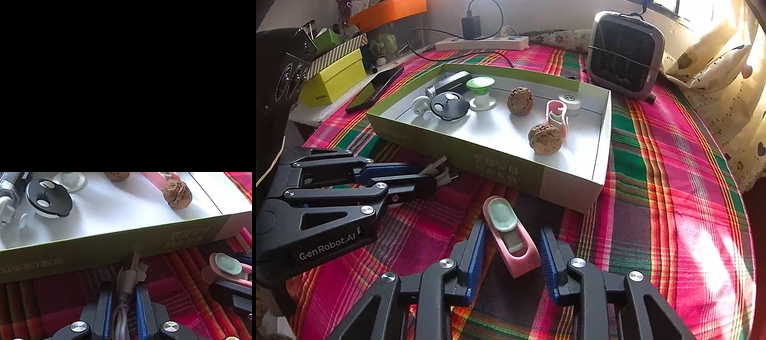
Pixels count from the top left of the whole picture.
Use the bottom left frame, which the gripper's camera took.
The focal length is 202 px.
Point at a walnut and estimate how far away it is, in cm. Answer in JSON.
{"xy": [177, 194], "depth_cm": 16.6}
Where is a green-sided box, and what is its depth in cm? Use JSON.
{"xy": [65, 266], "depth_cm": 12.3}
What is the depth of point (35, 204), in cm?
13.4
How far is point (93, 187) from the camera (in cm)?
19.0
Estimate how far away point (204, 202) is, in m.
0.196
